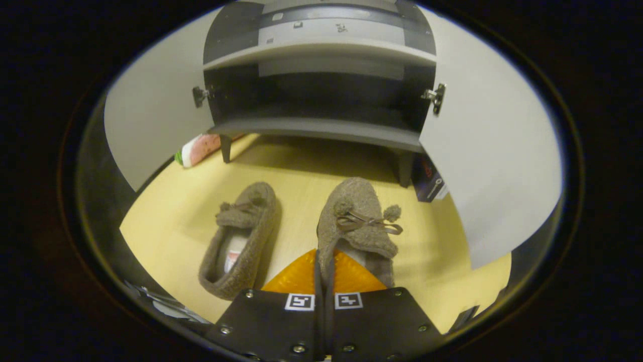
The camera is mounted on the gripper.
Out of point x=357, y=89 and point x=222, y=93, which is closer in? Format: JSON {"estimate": "point x=222, y=93"}
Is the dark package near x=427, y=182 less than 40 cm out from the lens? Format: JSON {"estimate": true}
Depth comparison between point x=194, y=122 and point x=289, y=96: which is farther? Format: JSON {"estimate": "point x=289, y=96"}
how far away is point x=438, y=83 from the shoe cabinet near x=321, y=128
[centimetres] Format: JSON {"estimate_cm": 23.3}
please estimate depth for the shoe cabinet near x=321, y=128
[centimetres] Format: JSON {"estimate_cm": 27.6}
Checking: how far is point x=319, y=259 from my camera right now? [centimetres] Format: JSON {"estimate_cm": 12.4}
